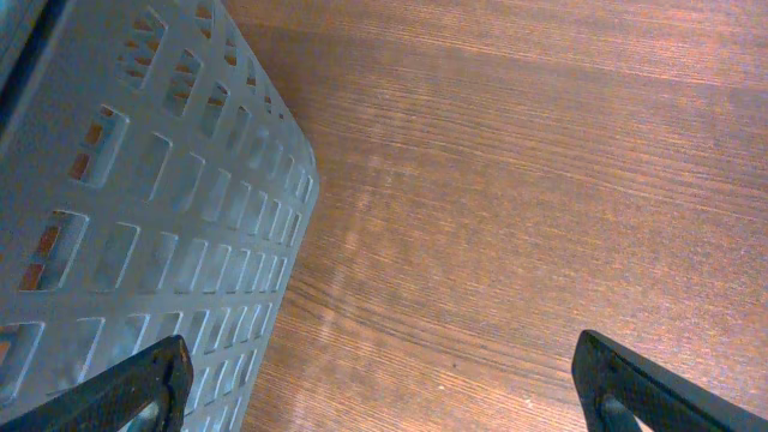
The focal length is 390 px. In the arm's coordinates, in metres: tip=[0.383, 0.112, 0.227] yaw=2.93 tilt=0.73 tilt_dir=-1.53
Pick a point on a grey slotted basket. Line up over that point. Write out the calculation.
Grey slotted basket: at (159, 178)
Going straight down, the gripper lands at: (448, 327)
Error right in the picture ≈ -0.099 m
Error up in the picture ≈ 0.063 m
Picture right, in the arm's axes = (cos(yaw), sin(yaw)) = (cos(2.93), sin(2.93)) = (-0.978, 0.210)
Picture up, in the arm's axes = (-sin(yaw), cos(yaw)) = (-0.210, -0.978)
Move = error right · picture right + error up · picture up = -0.099 · (-0.978, 0.210) + 0.063 · (-0.210, -0.978) = (0.084, -0.082) m
Goal = tip + move = (0.383, 0.112) + (0.084, -0.082) = (0.467, 0.030) m
Length of the move = √(0.084² + (-0.082)²) = 0.117 m
Lined up before the move (within 0.02 m)? 0.117 ≥ 0.02, so no
